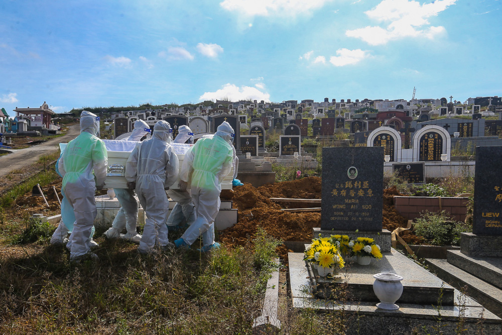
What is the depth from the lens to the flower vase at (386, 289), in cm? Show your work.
Edge pixels: (388, 272), (388, 310)
True size across the view: about 37.1 cm
Apparent size = 310 - 272 = 38 px
Focal length: about 330 px
Depth = focal length * true size / apparent size = 330 * 37.1 / 38 = 322.2 cm
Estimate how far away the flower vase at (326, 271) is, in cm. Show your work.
Edge pixels: (316, 268), (332, 271)
True size across the view: about 19.2 cm
Apparent size = sqrt((332 - 316)^2 + (271 - 268)^2) = 16 px
Depth = focal length * true size / apparent size = 330 * 19.2 / 16 = 396.0 cm
